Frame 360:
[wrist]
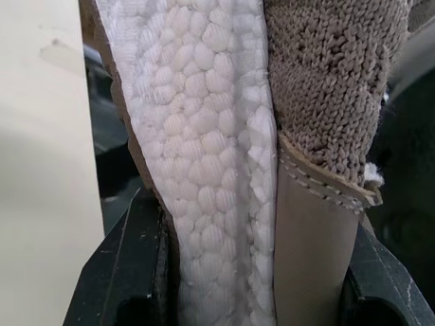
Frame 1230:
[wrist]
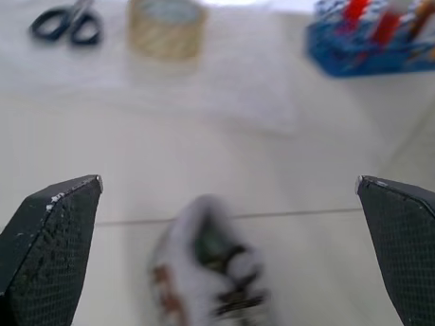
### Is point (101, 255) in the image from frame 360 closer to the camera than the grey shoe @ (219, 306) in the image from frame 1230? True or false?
True

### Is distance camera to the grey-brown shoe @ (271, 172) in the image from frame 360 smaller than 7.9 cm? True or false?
True

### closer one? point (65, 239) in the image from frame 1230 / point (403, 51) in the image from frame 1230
Point (65, 239) in the image from frame 1230

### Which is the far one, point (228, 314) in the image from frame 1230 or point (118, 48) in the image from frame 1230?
Point (118, 48) in the image from frame 1230

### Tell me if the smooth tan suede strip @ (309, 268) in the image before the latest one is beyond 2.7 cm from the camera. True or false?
True

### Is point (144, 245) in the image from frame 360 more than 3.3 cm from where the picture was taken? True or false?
True

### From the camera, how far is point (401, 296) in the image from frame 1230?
8.3 cm

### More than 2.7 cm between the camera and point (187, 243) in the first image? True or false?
True

